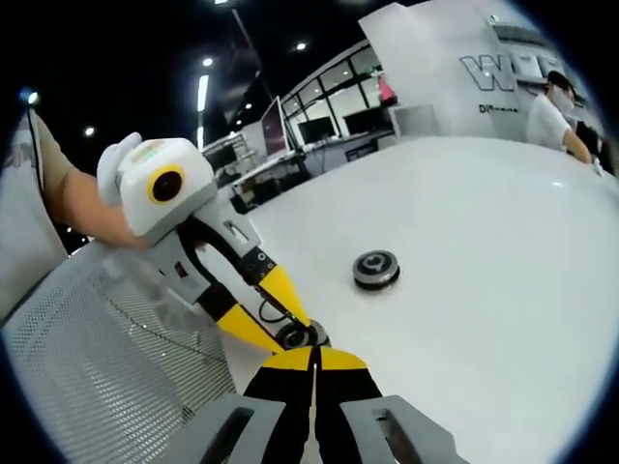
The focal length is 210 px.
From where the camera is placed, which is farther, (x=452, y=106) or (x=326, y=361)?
(x=452, y=106)

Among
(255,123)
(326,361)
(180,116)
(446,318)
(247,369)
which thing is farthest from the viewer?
(255,123)

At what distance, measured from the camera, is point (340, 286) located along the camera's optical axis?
194 millimetres

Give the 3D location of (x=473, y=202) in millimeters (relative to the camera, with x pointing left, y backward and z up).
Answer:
(-237, -228, 63)

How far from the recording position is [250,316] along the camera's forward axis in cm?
12.6

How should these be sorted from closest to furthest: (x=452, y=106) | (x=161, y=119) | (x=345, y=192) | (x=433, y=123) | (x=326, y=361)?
(x=326, y=361)
(x=345, y=192)
(x=433, y=123)
(x=452, y=106)
(x=161, y=119)

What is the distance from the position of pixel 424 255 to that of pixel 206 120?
14.986ft

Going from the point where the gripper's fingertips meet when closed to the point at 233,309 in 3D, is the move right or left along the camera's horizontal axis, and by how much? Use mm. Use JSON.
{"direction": "left", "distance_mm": 56}

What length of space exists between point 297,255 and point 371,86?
3600 mm

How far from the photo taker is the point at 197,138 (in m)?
3.650

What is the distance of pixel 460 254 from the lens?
0.164 metres

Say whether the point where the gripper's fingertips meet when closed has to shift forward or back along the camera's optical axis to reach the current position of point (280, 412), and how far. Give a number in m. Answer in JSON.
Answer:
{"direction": "back", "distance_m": 0.075}

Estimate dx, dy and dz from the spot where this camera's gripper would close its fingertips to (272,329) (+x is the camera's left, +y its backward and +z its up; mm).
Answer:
(41, -50, -16)

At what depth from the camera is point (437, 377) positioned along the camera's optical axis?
0.288 feet

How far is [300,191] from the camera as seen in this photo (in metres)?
0.589

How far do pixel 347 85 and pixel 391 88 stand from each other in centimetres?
134.7

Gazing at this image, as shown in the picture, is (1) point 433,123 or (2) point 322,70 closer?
(1) point 433,123

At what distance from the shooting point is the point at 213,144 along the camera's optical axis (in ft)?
13.672

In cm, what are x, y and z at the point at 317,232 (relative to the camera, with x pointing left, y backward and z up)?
(-0.8, -31.3, 1.9)

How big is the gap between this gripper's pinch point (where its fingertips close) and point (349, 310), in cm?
4.9

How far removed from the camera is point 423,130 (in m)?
1.374

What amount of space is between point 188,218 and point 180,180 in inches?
1.77

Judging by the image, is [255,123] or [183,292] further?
[255,123]

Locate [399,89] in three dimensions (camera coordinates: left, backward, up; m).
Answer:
(-1.069, -1.787, 1.900)

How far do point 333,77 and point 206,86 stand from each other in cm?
224.6

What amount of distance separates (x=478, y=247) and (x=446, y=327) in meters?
0.103

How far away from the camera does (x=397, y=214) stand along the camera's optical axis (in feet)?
0.908
